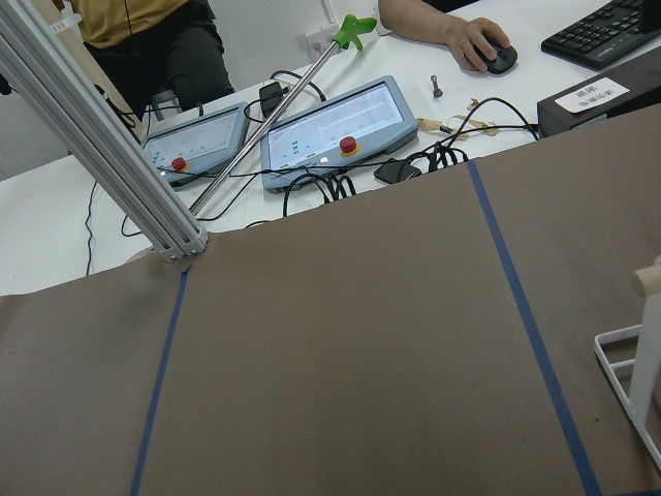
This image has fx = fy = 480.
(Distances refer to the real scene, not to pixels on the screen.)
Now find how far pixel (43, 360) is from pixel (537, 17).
106.9 centimeters
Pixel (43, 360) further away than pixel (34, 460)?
yes
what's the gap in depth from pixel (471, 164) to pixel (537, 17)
37.7 centimeters
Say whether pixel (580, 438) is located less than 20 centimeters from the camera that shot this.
no
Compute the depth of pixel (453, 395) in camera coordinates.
41.0 centimeters
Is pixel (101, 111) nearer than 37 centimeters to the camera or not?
no
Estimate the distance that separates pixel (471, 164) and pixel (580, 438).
34.3 centimeters
